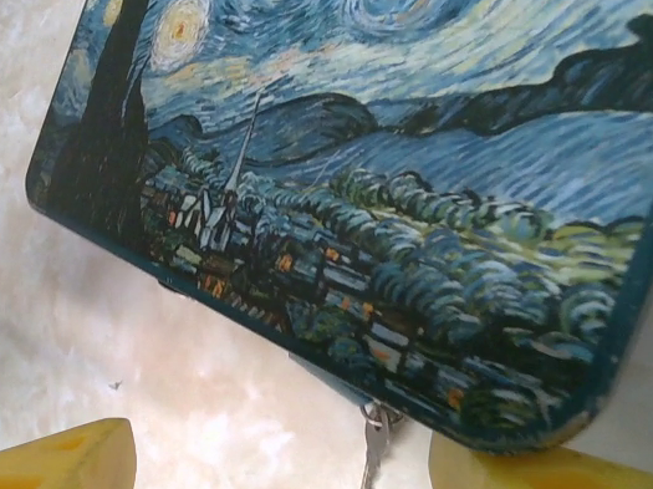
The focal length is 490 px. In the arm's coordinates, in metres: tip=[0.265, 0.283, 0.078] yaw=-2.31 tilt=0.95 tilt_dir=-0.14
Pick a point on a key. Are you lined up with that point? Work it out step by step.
Key: at (377, 421)
Spot straight below the gripper: (422, 426)
Error right in the picture ≈ -0.014 m
Error up in the picture ≈ 0.002 m
Picture right, in the arm's axes = (cos(yaw), sin(yaw)) = (cos(-2.31), sin(-2.31)) = (-0.674, -0.739)
Picture up, in the arm's axes = (-sin(yaw), cos(yaw)) = (0.739, -0.674)
Move = error right × picture right + error up × picture up = -0.014 × (-0.674, -0.739) + 0.002 × (0.739, -0.674) = (0.011, 0.009) m
Goal = tip + move = (0.265, 0.283) + (0.011, 0.009) = (0.276, 0.292) m
Distance to move = √(0.011² + 0.009²) = 0.014 m
Lined up (within 0.02 m)? 0.014 < 0.02, so yes
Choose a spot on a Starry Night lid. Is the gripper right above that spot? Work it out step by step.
Starry Night lid: at (399, 159)
Spot straight below the gripper: (422, 426)
Error right in the picture ≈ 0.031 m (measured in the arm's xy plane; from this camera angle, the point appears left of the landing spot)
Error up in the picture ≈ 0.047 m
Picture right, in the arm's axes = (cos(yaw), sin(yaw)) = (cos(-2.31), sin(-2.31)) = (-0.674, -0.739)
Picture up, in the arm's axes = (-sin(yaw), cos(yaw)) = (0.739, -0.674)
Move = error right × picture right + error up × picture up = 0.031 × (-0.674, -0.739) + 0.047 × (0.739, -0.674) = (0.014, -0.055) m
Goal = tip + move = (0.265, 0.283) + (0.014, -0.055) = (0.279, 0.228) m
Distance to move = √(0.014² + (-0.055)²) = 0.057 m
Lined up (within 0.02 m)? 0.057 ≥ 0.02, so no
